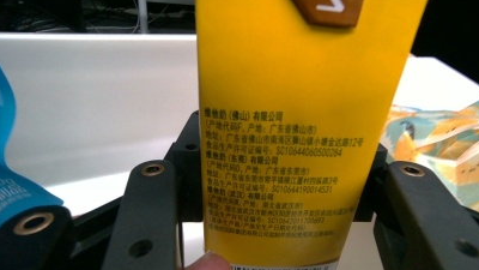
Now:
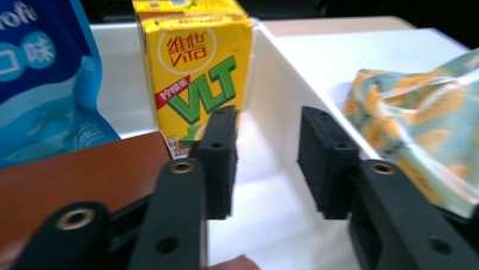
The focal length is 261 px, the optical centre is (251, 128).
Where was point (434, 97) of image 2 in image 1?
out of view
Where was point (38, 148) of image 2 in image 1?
out of view
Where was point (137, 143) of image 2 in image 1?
hidden
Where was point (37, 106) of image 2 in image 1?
out of view
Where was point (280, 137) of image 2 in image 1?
hidden
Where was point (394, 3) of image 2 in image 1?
hidden
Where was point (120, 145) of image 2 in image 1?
hidden
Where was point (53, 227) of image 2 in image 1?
on the gripper
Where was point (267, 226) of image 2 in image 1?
out of view
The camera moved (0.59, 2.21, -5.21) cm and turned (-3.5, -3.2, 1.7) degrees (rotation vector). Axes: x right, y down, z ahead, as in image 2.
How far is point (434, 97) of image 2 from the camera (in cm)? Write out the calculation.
In image 1: out of view, so can't triangulate
Depth ≈ 19.7 cm
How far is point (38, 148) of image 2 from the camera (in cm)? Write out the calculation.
In image 1: out of view, so can't triangulate
Depth ≈ 13.9 cm
